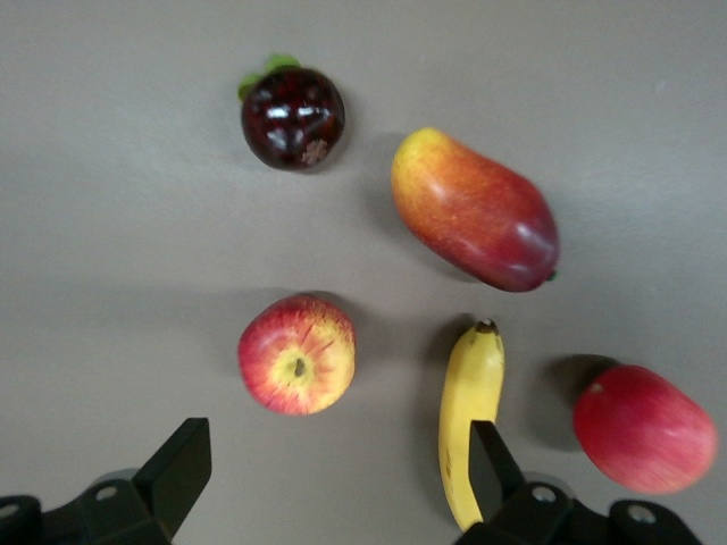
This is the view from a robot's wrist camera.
(1) Range to point 308,144?
Solution: 25.0 centimetres
(2) What distance is point 499,340 from the camera at?
Solution: 29.3 centimetres
(3) Answer this for the image: point 576,41 closer to the camera than point 609,520?
Solution: no
(4) From the camera, how far is point 369,426?
Solution: 33.5 centimetres
(5) distance camera point 183,214
Solution: 30.3 centimetres
(6) does the camera sit more than 50 centimetres from point 563,291
Solution: no
(7) How far is it from point 499,340 over to point 308,144?
Solution: 17.4 centimetres
(8) Estimate, in the real 3D scene, the distance from point 183,214 to point 563,291.
Solution: 27.2 centimetres
